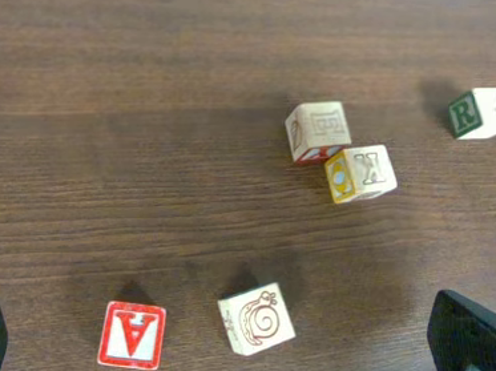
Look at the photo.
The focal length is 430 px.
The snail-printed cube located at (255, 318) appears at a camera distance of 23 cm.
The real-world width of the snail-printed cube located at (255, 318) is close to 4 cm.
